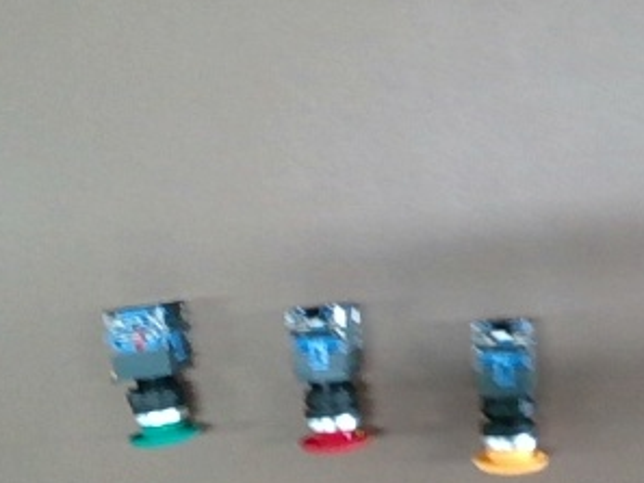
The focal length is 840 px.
Q1. What's the camera's distance to the spot at 521,284?
A1. 44.9cm, roughly.

Q2. As seen in the photo, which lies farther from the camera: the spot at 11,204 or the spot at 593,291?
A2. The spot at 11,204 sits farther back.

Q3. What depth would a depth sensor at the camera report for the spot at 510,128?
A3. Looks like 44.4cm.

Q4. Find the distance between the spot at 510,471 and the camera.
A4. 42.5cm.

Q5. Please determine how far apart the spot at 510,471 and the spot at 521,284 are.
A5. 10.0cm

